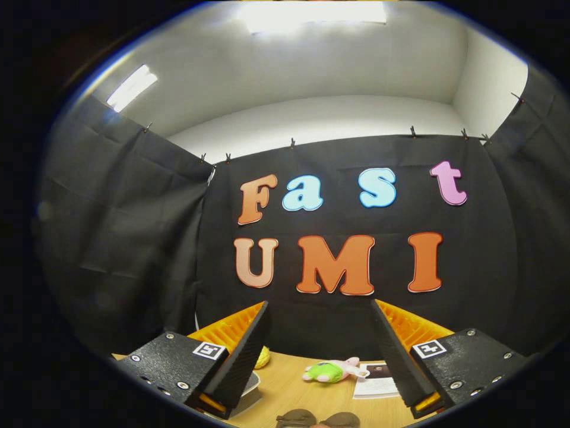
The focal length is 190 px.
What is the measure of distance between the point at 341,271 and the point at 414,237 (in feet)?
1.21

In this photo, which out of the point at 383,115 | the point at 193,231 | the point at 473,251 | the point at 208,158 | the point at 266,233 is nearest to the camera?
the point at 473,251

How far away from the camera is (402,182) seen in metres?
0.81

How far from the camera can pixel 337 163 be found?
101.2 centimetres

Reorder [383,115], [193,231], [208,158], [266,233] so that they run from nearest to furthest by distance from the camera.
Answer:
[266,233]
[193,231]
[383,115]
[208,158]

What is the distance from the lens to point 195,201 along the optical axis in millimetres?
1272

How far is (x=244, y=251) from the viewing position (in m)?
1.04

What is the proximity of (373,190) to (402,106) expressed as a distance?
1676 millimetres

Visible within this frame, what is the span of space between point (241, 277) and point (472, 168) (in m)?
1.46

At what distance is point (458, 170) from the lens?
691 mm

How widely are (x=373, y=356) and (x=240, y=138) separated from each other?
236.9cm

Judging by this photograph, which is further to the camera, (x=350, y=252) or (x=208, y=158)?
(x=208, y=158)

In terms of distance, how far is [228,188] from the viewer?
130.6 centimetres

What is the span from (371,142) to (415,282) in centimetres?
88.8

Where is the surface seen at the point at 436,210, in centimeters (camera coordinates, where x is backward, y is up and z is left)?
(-69.1, 2.5, -67.8)

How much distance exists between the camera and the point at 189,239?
113.3 cm

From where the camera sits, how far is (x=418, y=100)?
5.045 feet

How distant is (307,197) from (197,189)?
841mm

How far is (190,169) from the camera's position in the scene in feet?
4.26

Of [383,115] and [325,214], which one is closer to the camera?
[325,214]

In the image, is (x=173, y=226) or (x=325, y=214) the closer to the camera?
(x=325, y=214)

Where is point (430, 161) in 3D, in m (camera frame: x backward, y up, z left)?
(-0.779, 0.336, -0.747)

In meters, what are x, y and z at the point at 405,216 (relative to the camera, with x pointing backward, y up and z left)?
(-0.749, -0.009, -0.531)
